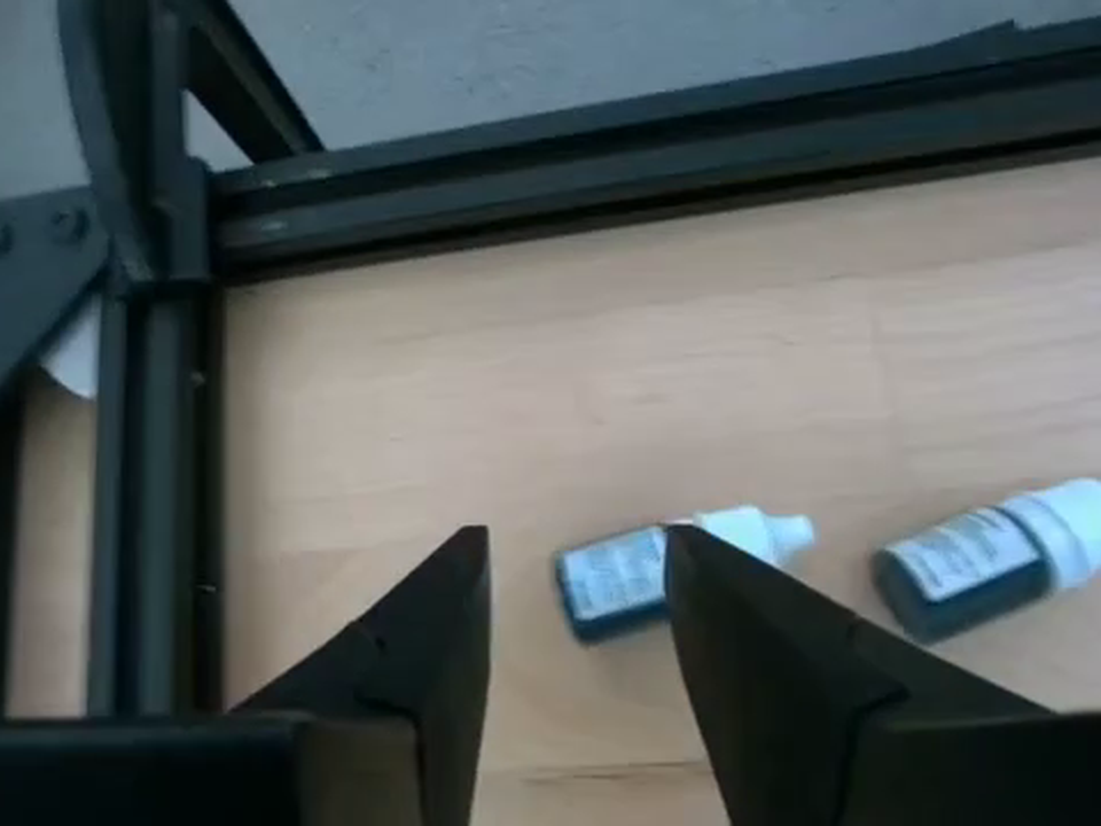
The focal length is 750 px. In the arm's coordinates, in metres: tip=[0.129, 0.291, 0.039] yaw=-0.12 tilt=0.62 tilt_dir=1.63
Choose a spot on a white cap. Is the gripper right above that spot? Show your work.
White cap: at (1083, 515)
Spot straight below the gripper: (581, 566)
Error right in the picture ≈ 0.090 m
Error up in the picture ≈ 0.008 m
Picture right, in the arm's axes = (cos(yaw), sin(yaw)) = (cos(-0.12), sin(-0.12)) = (0.993, -0.120)
Picture up, in the arm's axes = (-sin(yaw), cos(yaw)) = (0.120, 0.993)
Move = error right × picture right + error up × picture up = 0.090 × (0.993, -0.120) + 0.008 × (0.120, 0.993) = (0.090, -0.003) m
Goal = tip + move = (0.129, 0.291) + (0.090, -0.003) = (0.219, 0.288) m
Length of the move = √(0.090² + (-0.003)²) = 0.090 m
Lined up (within 0.02 m)? 0.090 ≥ 0.02, so no
